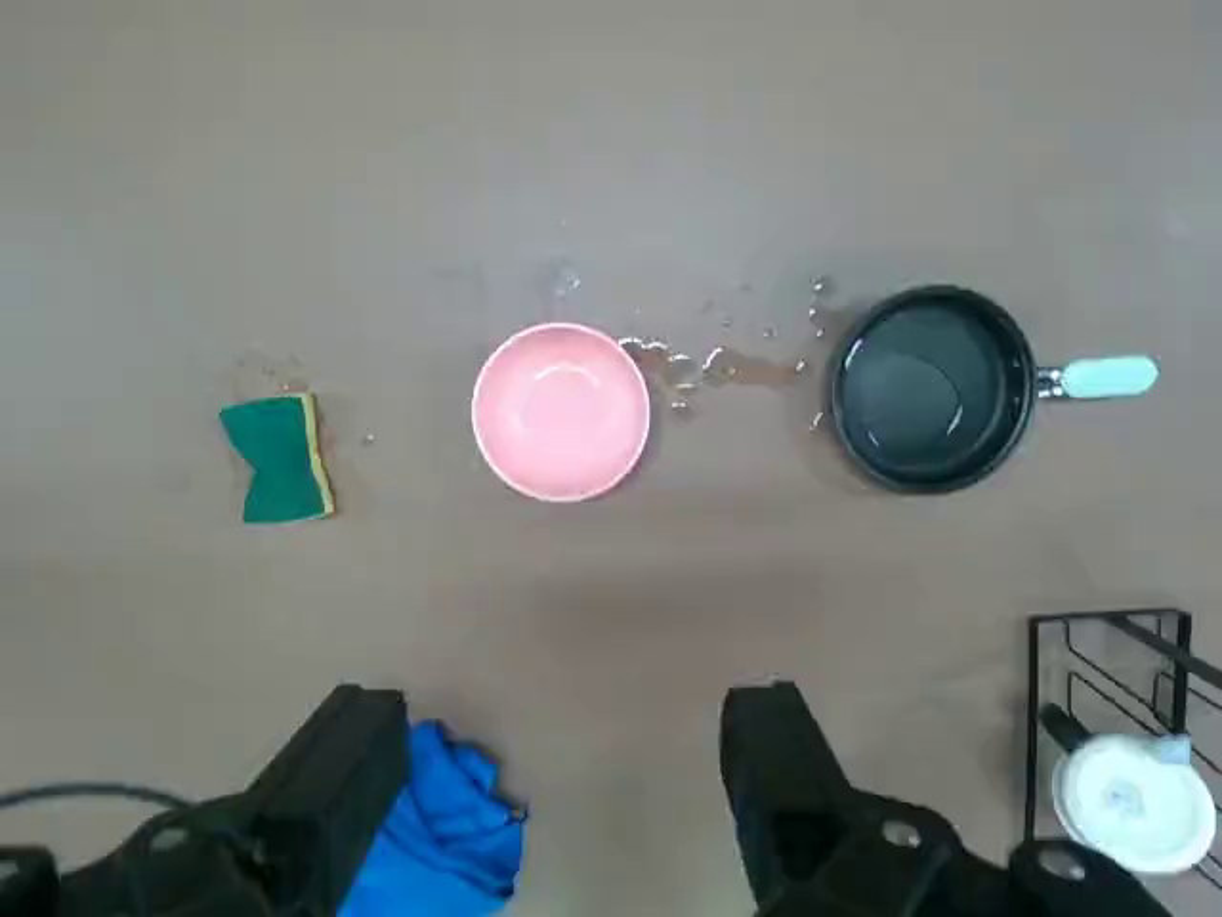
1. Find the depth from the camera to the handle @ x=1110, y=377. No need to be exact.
About 56 centimetres.
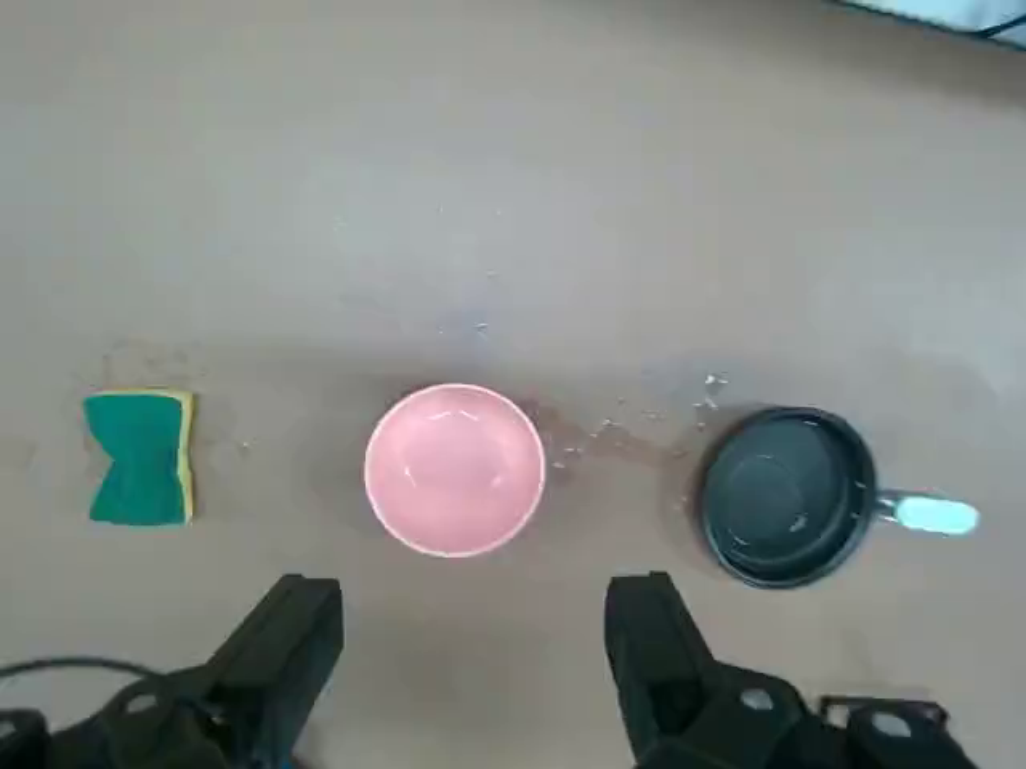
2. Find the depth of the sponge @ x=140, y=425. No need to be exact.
About 47 centimetres.
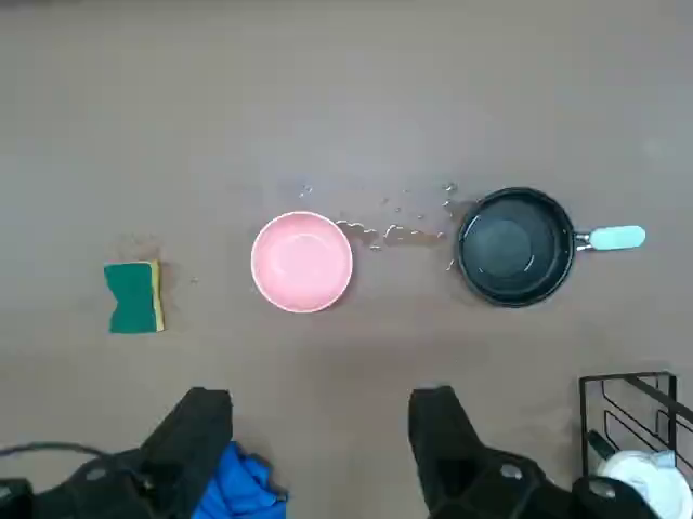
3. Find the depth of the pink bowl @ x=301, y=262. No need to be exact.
About 59 centimetres.
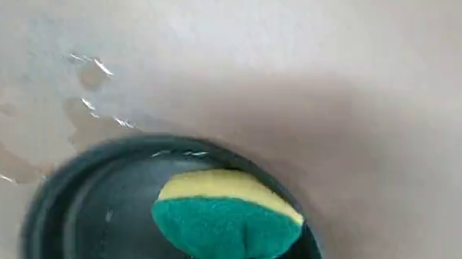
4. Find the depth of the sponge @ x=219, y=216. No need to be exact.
About 14 centimetres.
